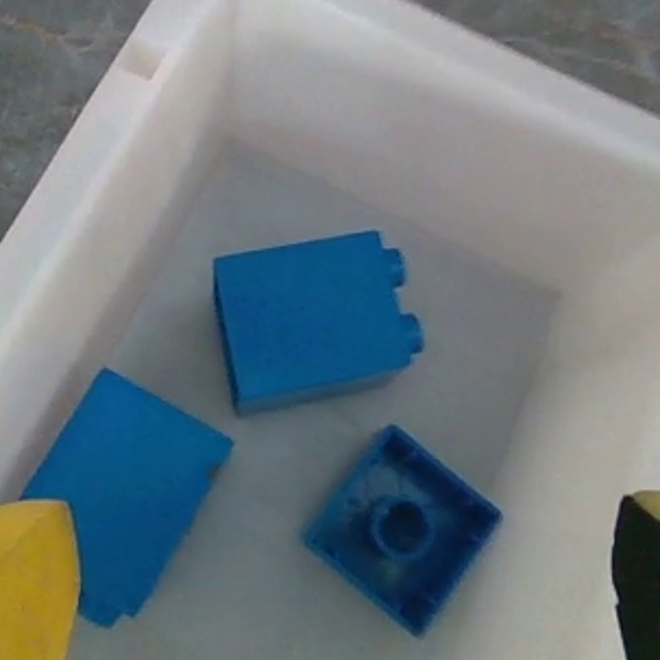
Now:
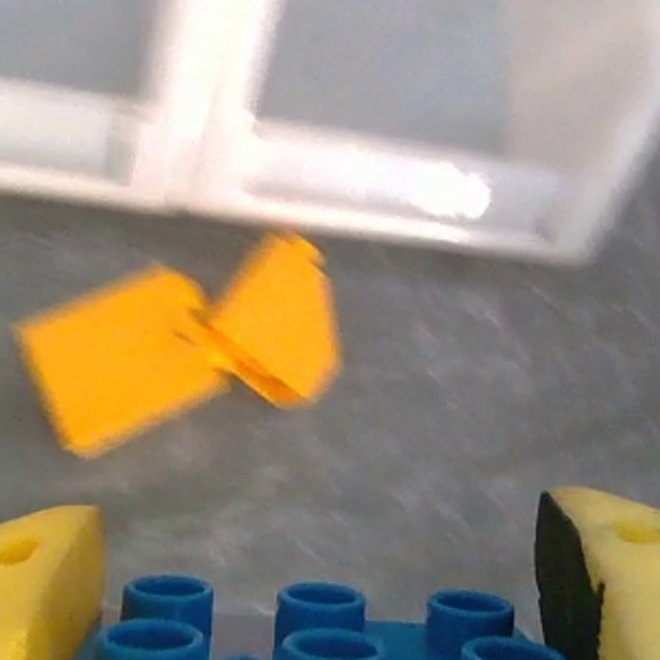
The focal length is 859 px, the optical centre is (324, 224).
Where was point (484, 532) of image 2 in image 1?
out of view
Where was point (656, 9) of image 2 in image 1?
out of view
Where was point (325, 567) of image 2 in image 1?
out of view
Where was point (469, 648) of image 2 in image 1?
on the gripper
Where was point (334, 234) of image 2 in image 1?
out of view
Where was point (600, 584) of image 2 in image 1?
on the gripper
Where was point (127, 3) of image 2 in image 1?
out of view
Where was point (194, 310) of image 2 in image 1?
out of view
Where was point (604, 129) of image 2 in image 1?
out of view
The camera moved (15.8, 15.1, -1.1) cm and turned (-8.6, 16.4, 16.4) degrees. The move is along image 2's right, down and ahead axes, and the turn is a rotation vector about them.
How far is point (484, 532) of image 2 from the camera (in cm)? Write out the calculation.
In image 1: out of view, so can't triangulate
Estimated depth ≈ 25.3 cm
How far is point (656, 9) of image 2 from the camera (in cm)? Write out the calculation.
In image 1: out of view, so can't triangulate
Estimated depth ≈ 22.2 cm
